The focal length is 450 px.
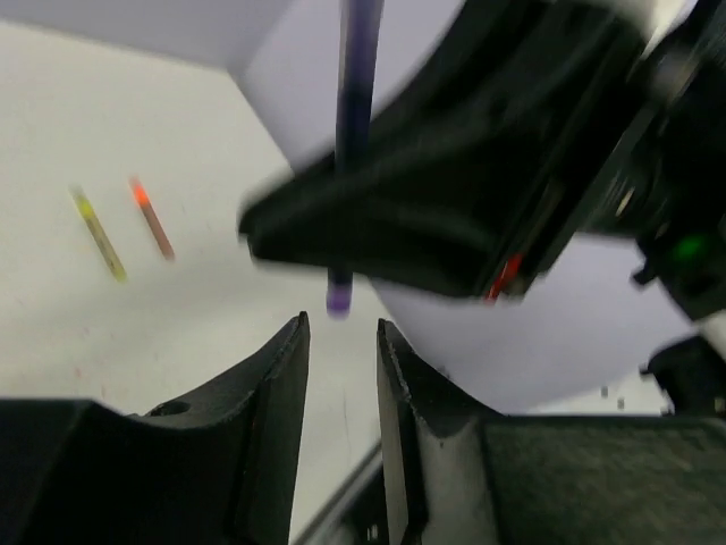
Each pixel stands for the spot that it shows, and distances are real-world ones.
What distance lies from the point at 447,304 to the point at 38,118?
64.8 centimetres

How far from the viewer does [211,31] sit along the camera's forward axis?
2.370 feet

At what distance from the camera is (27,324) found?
1.274ft

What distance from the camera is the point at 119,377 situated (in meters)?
0.420

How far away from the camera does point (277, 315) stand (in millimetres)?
618

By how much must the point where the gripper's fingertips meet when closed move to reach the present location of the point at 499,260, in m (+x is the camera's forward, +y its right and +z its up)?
(0.008, 0.055, 0.023)

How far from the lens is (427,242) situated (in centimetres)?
14.9

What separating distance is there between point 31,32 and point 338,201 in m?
0.656

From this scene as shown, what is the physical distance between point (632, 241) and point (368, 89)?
5.87 inches

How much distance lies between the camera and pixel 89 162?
0.528m

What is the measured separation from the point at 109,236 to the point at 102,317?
104 mm

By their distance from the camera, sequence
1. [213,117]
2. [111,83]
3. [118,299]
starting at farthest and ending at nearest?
[213,117], [111,83], [118,299]

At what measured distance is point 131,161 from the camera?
0.576 m

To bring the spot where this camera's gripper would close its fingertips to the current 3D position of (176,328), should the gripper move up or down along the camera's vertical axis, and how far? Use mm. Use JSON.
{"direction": "down", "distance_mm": 42}

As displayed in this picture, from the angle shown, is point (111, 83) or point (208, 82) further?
point (208, 82)

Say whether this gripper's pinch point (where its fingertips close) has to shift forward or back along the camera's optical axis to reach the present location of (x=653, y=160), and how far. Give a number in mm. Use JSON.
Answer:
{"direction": "forward", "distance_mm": 37}

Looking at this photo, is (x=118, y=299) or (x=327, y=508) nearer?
(x=118, y=299)

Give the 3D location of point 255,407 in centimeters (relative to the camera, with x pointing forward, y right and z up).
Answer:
(8.3, -2.0, -2.5)

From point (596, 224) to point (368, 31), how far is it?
0.120m

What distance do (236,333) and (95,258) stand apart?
6.95 inches

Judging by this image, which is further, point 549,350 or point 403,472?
point 549,350

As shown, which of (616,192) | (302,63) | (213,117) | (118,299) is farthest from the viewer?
(302,63)

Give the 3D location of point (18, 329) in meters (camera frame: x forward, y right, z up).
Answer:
(0.381, -0.298, -0.047)

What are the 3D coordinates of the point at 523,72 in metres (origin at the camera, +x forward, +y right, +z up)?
(0.139, 0.051, 0.064)

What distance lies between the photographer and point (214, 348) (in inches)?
20.29

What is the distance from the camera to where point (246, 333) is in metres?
0.562

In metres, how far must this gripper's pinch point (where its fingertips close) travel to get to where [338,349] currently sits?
0.533
